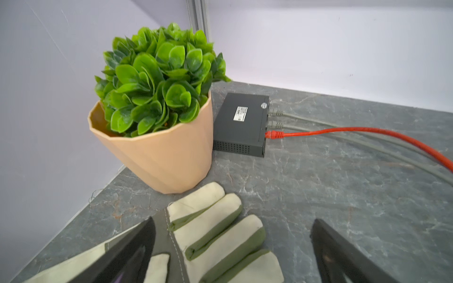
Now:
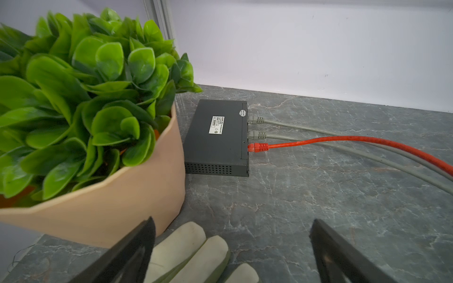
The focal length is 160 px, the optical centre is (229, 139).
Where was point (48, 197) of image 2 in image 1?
[141, 133]
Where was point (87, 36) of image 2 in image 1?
[164, 41]
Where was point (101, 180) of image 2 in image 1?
[167, 128]
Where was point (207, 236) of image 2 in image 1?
[226, 193]
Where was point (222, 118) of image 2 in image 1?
[245, 108]
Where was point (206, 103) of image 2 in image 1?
[233, 96]
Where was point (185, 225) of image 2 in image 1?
[210, 183]
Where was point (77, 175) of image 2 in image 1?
[155, 124]
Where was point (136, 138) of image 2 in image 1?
[188, 106]
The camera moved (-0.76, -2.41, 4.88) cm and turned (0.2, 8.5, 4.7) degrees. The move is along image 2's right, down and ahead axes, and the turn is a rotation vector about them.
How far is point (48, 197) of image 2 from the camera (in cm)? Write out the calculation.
Same point in image 1: (141, 133)
Lens distortion: small
Without the rotation = (141, 133) rotated by (-0.2, -8.5, -4.7) degrees = (107, 142)
Disparity in x = 107 - 48 = 59 px
Pixels from centre = 107 - 229 = -122 px
Depth = (focal length * move right - pixels from centre * move ahead) / disparity = (160 * (-0.76) - (-122) * 4.88) / 59 = (-121.6 - (-595.36)) / 59 = 473.76 / 59 = 8.0 cm
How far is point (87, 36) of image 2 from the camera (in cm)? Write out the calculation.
Same point in image 1: (164, 41)
Lens distortion: small, but non-square pixels can throw off triangulation
Depth: about 9.3 cm
